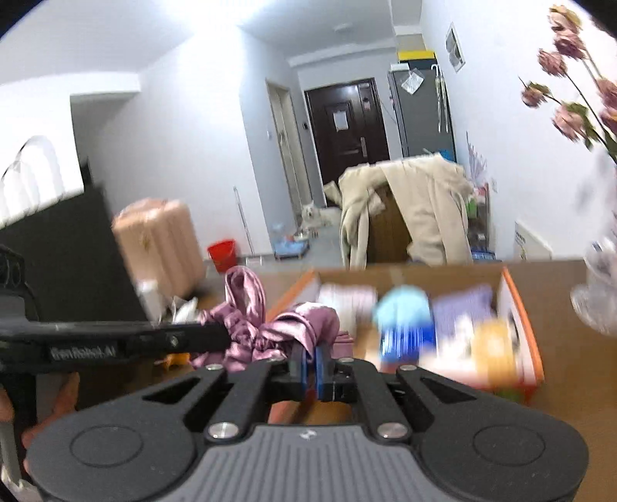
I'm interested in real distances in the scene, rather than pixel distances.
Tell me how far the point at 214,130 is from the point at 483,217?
2567 millimetres

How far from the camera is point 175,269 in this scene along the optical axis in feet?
1.989

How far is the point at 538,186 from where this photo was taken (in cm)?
86.1

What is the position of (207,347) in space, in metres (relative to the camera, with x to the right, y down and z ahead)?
(-0.054, 0.036, 0.140)

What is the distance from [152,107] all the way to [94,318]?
336.0 centimetres

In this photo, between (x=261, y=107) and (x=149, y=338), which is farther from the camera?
(x=261, y=107)

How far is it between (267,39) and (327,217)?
2616 millimetres

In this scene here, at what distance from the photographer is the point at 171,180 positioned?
2915mm

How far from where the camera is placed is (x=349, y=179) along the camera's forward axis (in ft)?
3.558

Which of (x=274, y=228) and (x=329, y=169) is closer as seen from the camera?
(x=274, y=228)

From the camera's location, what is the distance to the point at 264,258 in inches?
119.70

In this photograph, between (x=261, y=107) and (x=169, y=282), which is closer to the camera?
(x=169, y=282)

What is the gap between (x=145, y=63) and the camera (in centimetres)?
225.6

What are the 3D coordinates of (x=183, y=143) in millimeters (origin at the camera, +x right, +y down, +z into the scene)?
(-1393, -1466, 2666)

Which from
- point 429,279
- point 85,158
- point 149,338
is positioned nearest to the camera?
point 149,338

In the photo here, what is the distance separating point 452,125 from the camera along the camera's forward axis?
2293 millimetres

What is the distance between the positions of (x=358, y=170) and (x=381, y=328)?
842 millimetres

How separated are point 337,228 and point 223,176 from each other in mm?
1598

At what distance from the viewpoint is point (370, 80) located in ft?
11.951

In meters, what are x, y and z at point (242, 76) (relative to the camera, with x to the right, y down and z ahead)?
(-0.704, -2.070, 2.357)

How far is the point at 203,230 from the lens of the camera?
3095 millimetres

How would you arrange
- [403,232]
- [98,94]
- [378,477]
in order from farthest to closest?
[98,94] → [403,232] → [378,477]

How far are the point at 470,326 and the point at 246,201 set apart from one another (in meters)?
2.757
